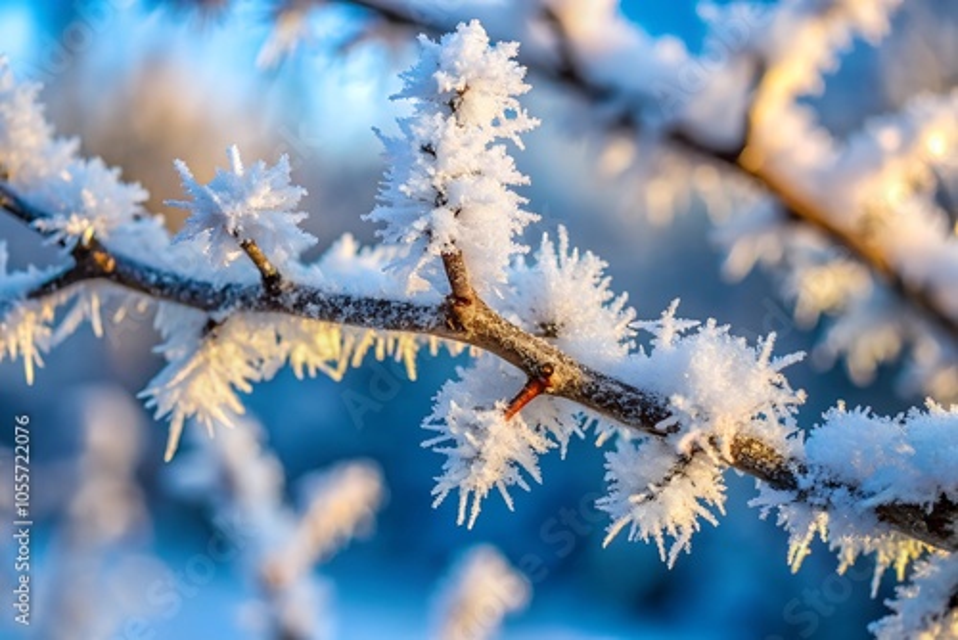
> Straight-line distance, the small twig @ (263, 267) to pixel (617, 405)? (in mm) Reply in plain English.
The distance from the small twig @ (263, 267) to pixel (617, 405) is 59 mm.
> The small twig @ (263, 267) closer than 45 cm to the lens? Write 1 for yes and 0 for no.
1
